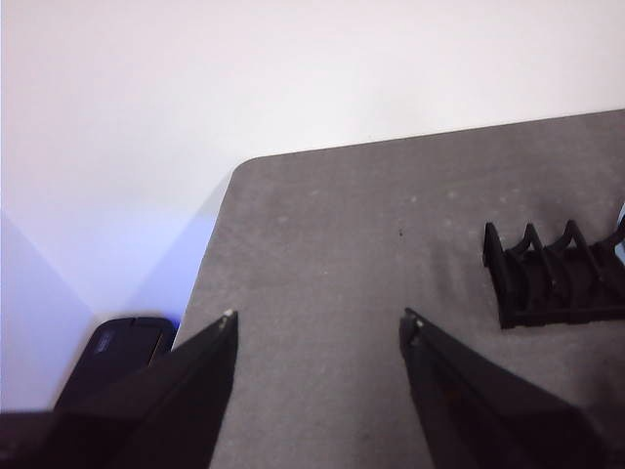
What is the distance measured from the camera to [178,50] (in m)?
0.824

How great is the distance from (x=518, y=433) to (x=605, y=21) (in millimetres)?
904

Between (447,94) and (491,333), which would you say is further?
(447,94)

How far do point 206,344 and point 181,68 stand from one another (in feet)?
2.793

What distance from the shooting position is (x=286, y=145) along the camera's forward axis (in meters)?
0.958

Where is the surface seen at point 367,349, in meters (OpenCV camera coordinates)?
(0.063, 0.150, 0.584)

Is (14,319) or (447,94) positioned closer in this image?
(447,94)

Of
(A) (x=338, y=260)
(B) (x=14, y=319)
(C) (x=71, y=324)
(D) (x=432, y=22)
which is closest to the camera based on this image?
(A) (x=338, y=260)

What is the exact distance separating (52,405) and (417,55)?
1.425 meters

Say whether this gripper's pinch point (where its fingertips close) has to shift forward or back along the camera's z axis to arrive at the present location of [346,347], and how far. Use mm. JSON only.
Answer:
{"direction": "forward", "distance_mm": 469}

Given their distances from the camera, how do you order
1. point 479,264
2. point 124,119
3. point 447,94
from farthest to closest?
point 124,119 → point 447,94 → point 479,264

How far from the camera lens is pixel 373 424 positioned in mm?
513

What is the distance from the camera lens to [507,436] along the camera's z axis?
0.241 ft

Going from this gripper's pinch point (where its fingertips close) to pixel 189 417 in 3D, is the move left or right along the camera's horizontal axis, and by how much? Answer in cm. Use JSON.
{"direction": "left", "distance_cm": 2.9}

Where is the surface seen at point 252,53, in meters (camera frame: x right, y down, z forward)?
(-0.125, -0.336, 0.821)

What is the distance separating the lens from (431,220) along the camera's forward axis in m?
0.733

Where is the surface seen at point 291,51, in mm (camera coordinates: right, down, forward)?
(-52, -338, 816)

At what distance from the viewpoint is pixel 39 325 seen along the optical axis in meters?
1.279

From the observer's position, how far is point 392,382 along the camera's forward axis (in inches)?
21.44

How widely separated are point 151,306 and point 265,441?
3.252 ft

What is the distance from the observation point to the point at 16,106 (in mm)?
920

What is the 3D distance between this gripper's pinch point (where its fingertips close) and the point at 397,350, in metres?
0.477

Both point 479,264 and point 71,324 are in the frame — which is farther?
point 71,324

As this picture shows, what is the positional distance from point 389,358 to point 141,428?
20.58 inches

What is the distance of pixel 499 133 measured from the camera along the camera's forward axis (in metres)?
0.867

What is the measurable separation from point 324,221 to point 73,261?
2.803 feet

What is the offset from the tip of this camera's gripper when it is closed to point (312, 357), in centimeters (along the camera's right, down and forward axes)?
(-1.2, 13.3, 46.7)
